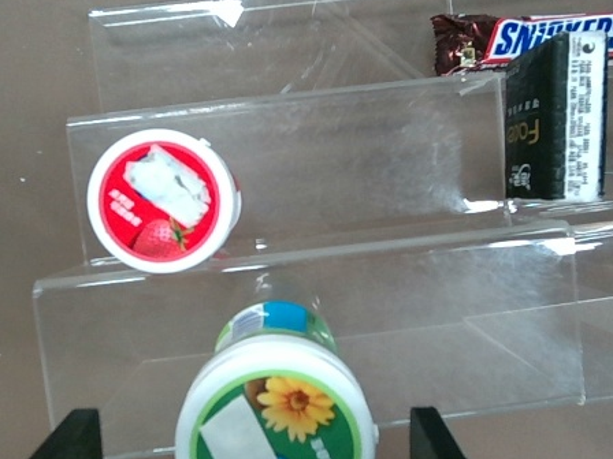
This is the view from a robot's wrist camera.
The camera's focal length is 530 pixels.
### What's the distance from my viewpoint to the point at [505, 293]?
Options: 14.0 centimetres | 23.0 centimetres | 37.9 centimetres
23.0 centimetres

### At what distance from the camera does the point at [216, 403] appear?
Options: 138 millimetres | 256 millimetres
138 millimetres

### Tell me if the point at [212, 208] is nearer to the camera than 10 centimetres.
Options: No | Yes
No

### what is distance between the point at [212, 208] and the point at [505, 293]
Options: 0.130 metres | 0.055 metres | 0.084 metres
0.130 metres

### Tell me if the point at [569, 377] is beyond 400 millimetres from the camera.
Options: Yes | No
No

